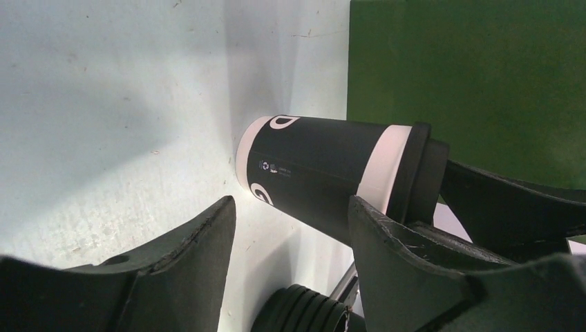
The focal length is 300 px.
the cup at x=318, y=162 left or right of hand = Right.
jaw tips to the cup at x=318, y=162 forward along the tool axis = 3 cm.
